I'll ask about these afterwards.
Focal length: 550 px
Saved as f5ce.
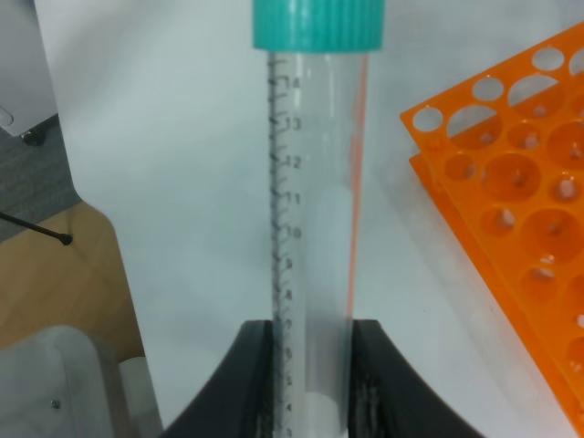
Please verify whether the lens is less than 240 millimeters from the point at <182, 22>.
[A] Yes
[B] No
[B]
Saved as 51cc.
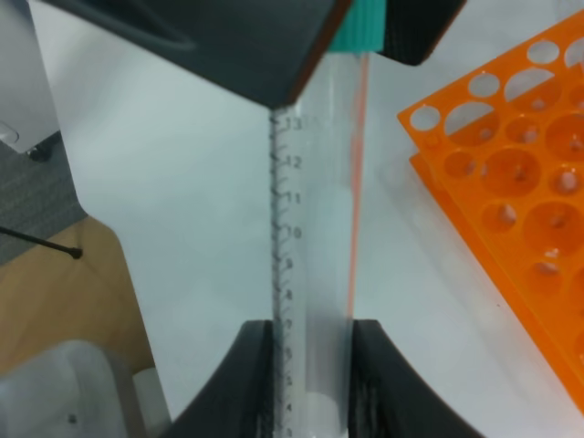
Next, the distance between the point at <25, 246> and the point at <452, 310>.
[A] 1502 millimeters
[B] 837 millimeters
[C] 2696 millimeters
[A]
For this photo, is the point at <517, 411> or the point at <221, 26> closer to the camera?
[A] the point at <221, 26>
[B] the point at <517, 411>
[A]
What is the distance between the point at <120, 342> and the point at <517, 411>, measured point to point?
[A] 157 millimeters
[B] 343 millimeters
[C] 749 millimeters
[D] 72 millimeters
[D]
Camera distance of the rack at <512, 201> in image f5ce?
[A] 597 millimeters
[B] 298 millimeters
[B]
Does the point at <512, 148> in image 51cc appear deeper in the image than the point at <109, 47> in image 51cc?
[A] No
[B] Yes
[A]
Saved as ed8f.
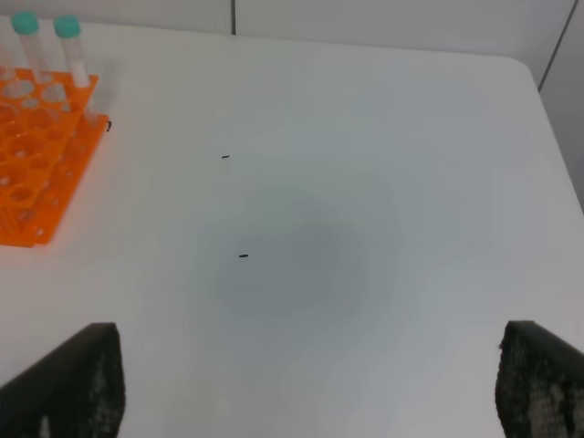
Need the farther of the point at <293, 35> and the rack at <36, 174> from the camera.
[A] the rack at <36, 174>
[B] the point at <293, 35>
[B]
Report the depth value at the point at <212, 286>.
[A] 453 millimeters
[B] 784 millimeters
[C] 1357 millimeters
[A]
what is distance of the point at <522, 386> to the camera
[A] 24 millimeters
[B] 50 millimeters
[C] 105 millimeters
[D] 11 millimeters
[C]
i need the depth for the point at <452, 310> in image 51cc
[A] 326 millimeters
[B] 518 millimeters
[A]
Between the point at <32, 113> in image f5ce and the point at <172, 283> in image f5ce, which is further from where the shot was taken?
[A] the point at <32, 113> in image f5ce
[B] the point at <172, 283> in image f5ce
[A]
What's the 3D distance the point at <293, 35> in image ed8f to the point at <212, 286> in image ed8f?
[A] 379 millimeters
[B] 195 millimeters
[A]
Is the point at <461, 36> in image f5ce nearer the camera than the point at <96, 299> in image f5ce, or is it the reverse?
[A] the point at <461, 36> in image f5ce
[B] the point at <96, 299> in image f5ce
[A]
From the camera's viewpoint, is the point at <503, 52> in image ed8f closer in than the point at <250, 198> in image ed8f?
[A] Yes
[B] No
[B]
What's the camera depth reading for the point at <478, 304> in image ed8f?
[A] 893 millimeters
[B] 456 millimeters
[B]
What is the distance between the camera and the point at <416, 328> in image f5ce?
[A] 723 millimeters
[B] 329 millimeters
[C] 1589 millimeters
[B]
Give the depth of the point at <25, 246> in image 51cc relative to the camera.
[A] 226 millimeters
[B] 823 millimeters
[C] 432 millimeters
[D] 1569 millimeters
[D]
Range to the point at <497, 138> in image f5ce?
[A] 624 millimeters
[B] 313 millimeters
[B]
